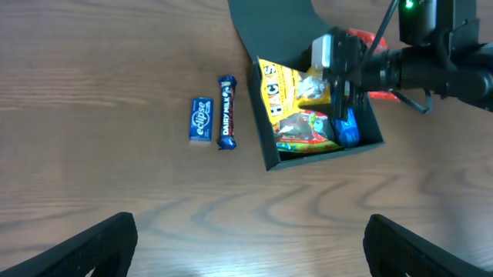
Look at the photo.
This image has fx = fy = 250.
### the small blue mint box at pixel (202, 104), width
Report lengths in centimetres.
~3.7 centimeters

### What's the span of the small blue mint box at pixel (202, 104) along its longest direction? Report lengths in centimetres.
~8.0 centimeters

